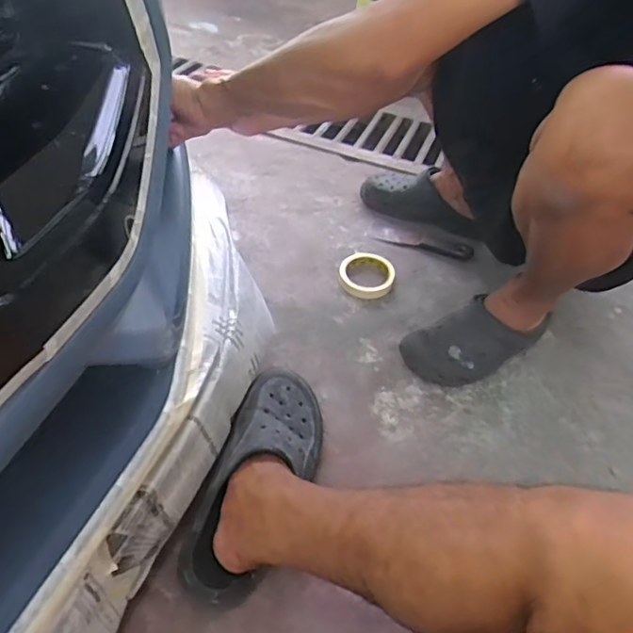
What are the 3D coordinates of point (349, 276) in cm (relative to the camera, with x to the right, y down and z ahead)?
(5.9, -7.1, 97.8)

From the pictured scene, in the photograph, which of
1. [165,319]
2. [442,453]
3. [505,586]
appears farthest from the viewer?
[442,453]

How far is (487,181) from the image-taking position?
2.772ft

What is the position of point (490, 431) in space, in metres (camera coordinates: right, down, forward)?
(0.248, 0.164, 0.790)

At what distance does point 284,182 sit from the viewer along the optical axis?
1132 mm

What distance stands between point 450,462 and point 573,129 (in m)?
0.444

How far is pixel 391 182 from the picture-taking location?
3.538 ft

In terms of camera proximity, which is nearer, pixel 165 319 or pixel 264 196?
pixel 165 319

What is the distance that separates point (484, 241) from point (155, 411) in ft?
2.132

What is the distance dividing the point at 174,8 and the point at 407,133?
1030 mm

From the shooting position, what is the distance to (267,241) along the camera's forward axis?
1010 mm

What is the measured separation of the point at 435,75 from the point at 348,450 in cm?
57.9

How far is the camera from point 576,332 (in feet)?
3.057

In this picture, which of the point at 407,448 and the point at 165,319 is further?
the point at 407,448

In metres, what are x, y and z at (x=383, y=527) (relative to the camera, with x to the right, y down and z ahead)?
(0.058, 0.182, 0.476)

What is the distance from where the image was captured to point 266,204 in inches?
42.29

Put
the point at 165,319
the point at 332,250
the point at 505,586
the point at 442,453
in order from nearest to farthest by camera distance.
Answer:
1. the point at 505,586
2. the point at 165,319
3. the point at 442,453
4. the point at 332,250

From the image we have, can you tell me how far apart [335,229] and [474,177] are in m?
0.279

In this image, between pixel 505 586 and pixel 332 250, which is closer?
pixel 505 586

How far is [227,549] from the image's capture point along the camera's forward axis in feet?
1.931

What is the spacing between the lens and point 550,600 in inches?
14.84

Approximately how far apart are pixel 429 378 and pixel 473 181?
32.5 centimetres

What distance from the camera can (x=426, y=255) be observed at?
40.22 inches
